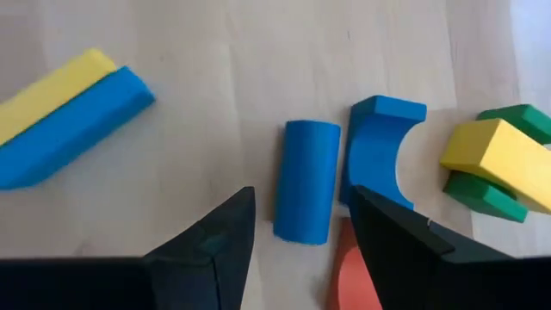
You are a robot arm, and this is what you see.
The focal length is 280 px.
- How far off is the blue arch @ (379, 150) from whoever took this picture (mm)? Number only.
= 159
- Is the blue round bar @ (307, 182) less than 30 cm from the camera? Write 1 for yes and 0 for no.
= 1
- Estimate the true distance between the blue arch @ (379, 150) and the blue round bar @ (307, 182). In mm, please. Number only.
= 50
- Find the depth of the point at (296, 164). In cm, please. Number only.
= 14
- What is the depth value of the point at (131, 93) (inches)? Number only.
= 5
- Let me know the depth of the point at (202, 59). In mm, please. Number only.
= 156
